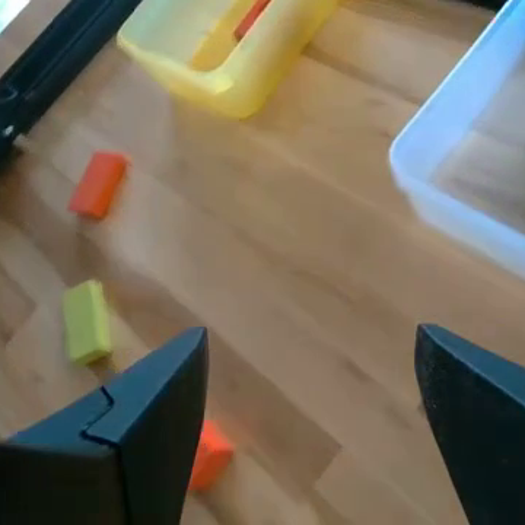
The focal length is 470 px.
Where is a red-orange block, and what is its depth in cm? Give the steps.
Pixel: (105, 174)
Edges: (85, 215), (113, 154)
Apparent span = sqrt((113 - 85)^2 + (215 - 154)^2) = 67 px
True span: about 6.2 cm
Depth = focal length * true span / apparent span = 470 * 6.2 / 67 = 43.5 cm
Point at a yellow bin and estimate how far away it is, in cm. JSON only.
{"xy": [248, 59], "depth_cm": 36.5}
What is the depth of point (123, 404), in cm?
6.8
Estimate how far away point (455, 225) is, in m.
0.279
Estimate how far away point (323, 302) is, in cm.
32.4
